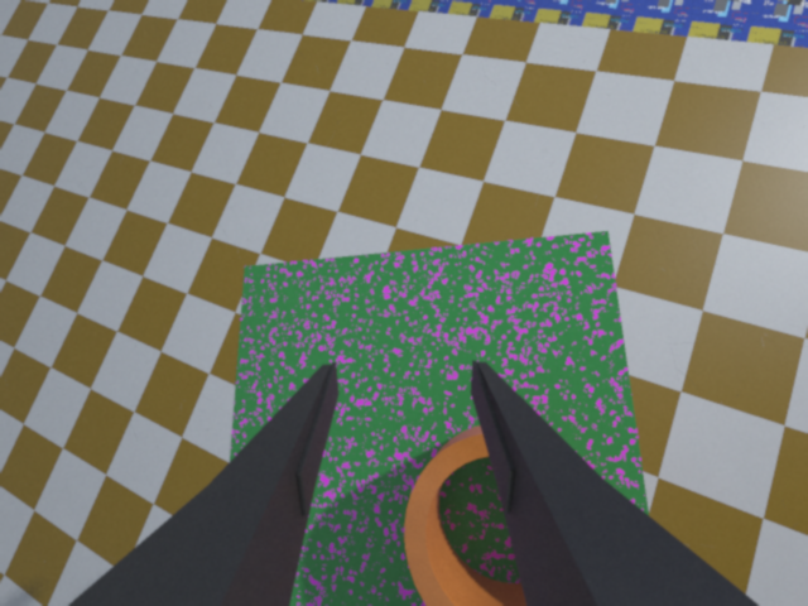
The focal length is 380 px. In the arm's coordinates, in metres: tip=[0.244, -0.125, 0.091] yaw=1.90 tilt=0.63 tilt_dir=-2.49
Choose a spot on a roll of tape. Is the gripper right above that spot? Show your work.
Roll of tape: pixel (432, 542)
Going straight down, the gripper lands at: (456, 382)
Offset right in the picture ~ -0.013 m
Offset up in the picture ~ -0.081 m
Picture right, in the arm's axes = (cos(yaw), sin(yaw)) = (cos(1.90), sin(1.90)) = (-0.323, 0.946)
Picture up, in the arm's axes = (-sin(yaw), cos(yaw)) = (-0.946, -0.323)
Move = offset right * picture right + offset up * picture up = -0.013 * (-0.323, 0.946) + (-0.081) * (-0.946, -0.323) = (0.081, 0.014) m
New position = tip + move = (0.244, -0.125) + (0.081, 0.014) = (0.325, -0.111) m
Distance to move = sqrt(0.081**2 + 0.014**2) = 0.082 m
Lined up (within 0.02 m)? 0.082 >= 0.02, so no
